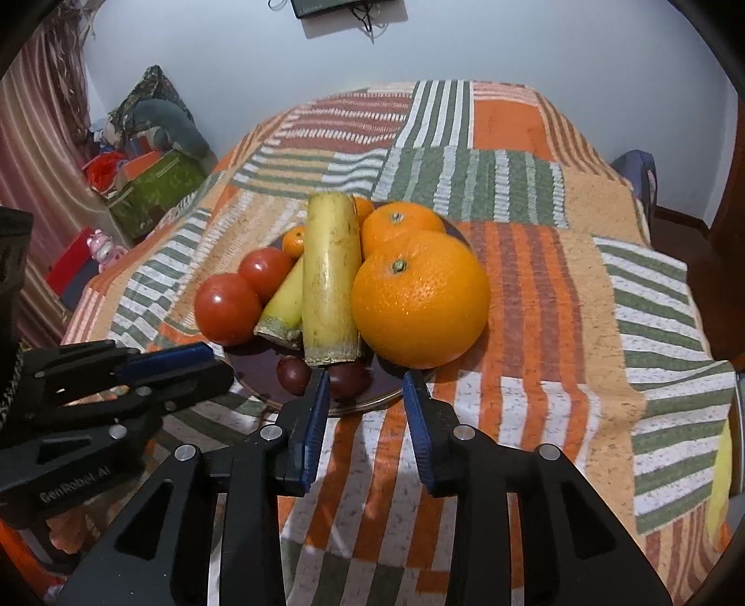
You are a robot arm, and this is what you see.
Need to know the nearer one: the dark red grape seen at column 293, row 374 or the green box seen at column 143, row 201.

the dark red grape

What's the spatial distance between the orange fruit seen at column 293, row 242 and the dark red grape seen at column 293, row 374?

0.116 m

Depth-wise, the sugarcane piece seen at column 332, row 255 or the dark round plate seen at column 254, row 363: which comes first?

the sugarcane piece

